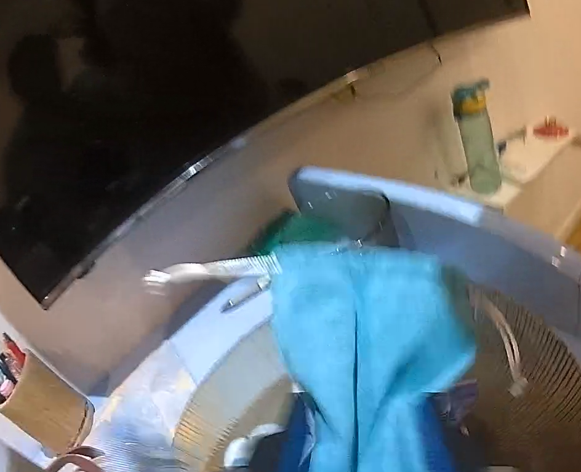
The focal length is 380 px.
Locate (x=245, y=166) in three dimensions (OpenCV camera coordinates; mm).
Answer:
(-65, -100, 535)

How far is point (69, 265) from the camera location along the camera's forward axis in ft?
1.143

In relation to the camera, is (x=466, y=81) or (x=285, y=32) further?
(x=466, y=81)

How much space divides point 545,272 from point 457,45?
62.9 cm

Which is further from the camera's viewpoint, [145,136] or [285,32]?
[285,32]

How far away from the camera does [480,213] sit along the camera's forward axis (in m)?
0.281

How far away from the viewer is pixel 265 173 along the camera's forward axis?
55.4 cm

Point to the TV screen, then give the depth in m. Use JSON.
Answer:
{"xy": [141, 55], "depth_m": 0.337}

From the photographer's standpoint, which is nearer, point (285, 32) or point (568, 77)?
point (285, 32)

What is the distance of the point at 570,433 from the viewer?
13.8 cm

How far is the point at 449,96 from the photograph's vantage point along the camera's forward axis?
0.696m

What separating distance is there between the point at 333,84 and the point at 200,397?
0.381 metres

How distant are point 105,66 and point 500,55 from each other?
0.832 m

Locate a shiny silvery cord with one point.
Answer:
[210, 271]

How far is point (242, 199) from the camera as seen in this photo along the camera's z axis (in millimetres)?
546

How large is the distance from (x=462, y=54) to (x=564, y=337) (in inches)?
26.26

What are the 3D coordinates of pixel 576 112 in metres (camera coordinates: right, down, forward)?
(0.963, -0.496, 1.013)

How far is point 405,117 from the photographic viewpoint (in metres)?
0.657

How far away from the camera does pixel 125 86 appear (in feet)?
1.111
